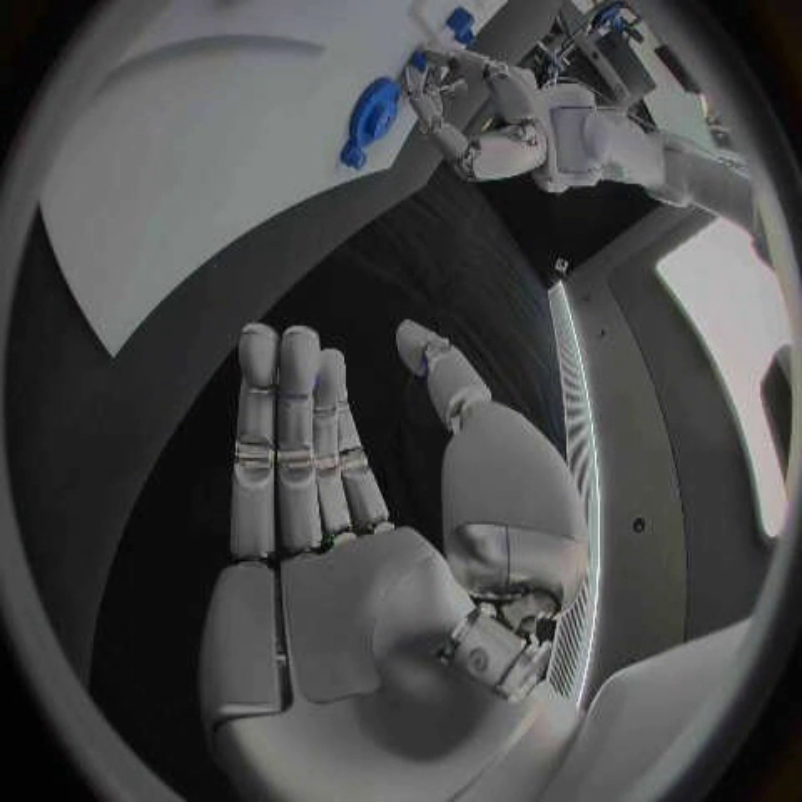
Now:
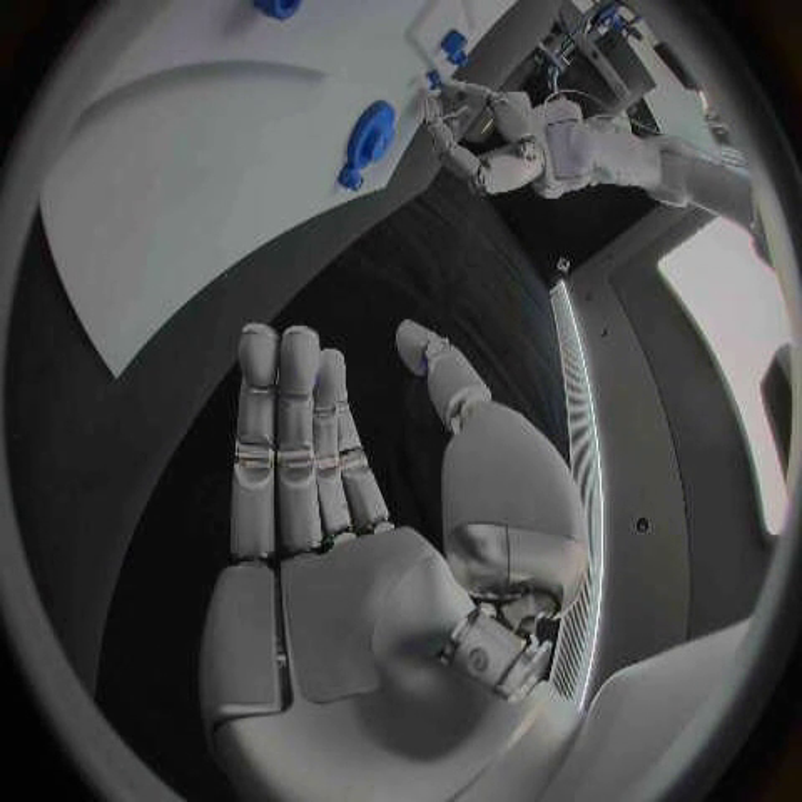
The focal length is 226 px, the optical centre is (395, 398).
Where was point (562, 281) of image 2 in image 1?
[560, 282]
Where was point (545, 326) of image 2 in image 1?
[543, 327]
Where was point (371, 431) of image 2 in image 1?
[371, 431]
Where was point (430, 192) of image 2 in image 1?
[428, 190]
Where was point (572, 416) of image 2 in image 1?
[569, 414]
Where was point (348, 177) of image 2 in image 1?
[350, 155]
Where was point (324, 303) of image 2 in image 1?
[322, 299]
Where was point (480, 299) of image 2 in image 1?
[479, 299]
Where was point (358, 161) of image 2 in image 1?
[361, 138]
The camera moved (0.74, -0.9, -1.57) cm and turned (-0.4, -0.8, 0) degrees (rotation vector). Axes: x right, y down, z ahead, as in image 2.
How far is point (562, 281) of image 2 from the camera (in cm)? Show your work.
Match in image 1: (560, 282)
Lens distortion: too large to triangulate
Estimated depth: about 261.4 cm
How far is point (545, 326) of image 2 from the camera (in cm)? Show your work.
Match in image 1: (543, 327)
Lens distortion: too large to triangulate
Estimated depth: about 200.6 cm
